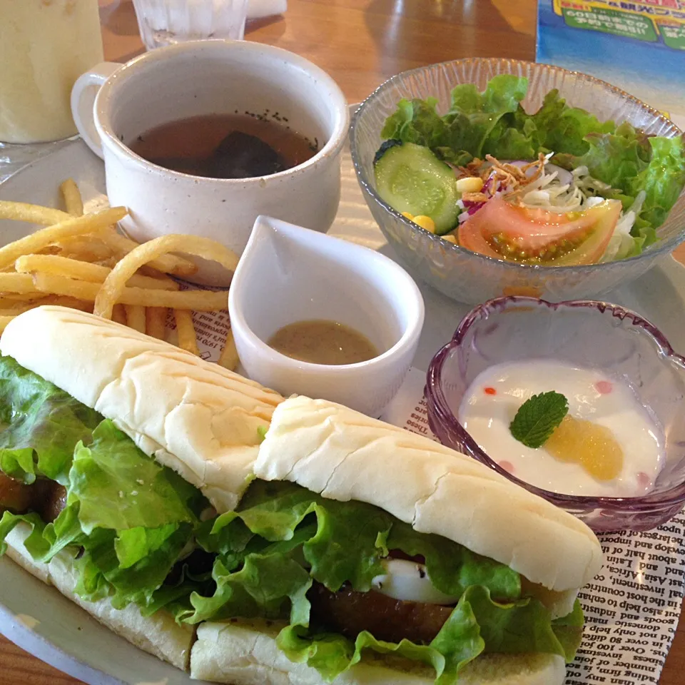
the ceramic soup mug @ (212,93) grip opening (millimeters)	105
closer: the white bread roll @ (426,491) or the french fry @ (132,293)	white bread roll
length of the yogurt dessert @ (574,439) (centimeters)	7.7
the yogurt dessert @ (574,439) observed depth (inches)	15.3
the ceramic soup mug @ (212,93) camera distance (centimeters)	44.9
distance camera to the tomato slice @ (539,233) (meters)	0.437
